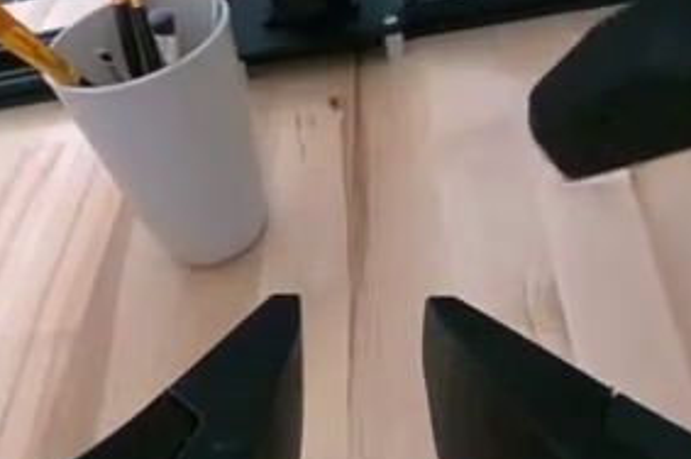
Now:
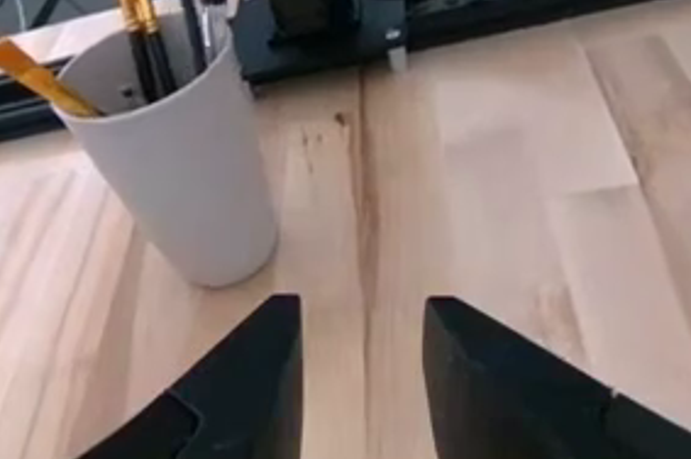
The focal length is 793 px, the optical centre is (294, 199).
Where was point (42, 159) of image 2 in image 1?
[31, 130]
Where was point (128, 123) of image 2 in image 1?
[118, 95]
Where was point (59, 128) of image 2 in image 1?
[49, 98]
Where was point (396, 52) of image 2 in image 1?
[393, 38]
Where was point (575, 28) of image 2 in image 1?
[573, 23]
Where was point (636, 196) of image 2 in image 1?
[627, 193]
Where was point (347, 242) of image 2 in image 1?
[337, 227]
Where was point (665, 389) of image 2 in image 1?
[648, 385]
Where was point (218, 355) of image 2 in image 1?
on the gripper
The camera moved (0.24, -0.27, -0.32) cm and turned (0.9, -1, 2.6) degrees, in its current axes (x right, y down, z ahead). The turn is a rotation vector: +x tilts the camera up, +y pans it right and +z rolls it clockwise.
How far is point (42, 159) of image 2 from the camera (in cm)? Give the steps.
Match in image 1: (31, 130)
Lens distortion: small
Corrected for the turn = (31, 130) rotated by (-0.9, 1, -2.6) degrees = (44, 154)
Parallax in y = 154 - 159 = -5 px, too small to triangulate
Estimated depth ≈ 55.8 cm
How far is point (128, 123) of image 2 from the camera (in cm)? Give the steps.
Match in image 1: (118, 95)
Lens distortion: small
Corrected for the turn = (118, 95) rotated by (-0.9, 1, -2.6) degrees = (129, 116)
Parallax in y = 116 - 123 = -7 px, too small to triangulate
Estimated depth ≈ 32.7 cm
